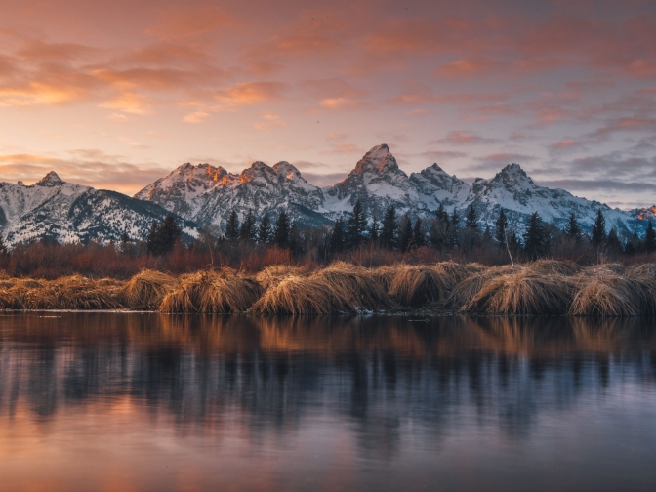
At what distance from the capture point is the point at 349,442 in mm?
5017

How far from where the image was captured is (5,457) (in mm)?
4683

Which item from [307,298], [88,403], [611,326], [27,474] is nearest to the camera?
[27,474]

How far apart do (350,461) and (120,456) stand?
1563mm

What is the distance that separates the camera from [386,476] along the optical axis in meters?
4.21

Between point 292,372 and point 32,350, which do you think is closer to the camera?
point 292,372

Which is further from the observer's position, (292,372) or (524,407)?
(292,372)

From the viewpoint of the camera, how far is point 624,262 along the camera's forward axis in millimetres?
37730

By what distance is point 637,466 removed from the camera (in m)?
4.49

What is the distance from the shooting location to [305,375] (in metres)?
8.24

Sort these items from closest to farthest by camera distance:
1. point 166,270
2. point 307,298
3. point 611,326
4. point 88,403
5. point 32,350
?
point 88,403
point 32,350
point 611,326
point 307,298
point 166,270

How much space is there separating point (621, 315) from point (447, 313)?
5129 millimetres

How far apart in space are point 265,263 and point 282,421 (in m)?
30.1

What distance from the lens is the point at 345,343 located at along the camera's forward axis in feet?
40.0

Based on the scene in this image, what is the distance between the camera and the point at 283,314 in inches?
849

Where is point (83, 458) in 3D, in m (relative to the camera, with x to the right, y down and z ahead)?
(-1.64, 1.42, 4.65)

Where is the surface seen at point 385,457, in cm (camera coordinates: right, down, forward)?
(38, 142, 463)

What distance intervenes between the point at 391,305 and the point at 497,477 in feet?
63.2

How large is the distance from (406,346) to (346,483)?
781 centimetres

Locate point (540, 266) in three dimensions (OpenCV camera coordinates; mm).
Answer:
(7671, 761, 24707)

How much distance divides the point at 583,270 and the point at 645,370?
17409 mm

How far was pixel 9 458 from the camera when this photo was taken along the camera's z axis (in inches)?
184
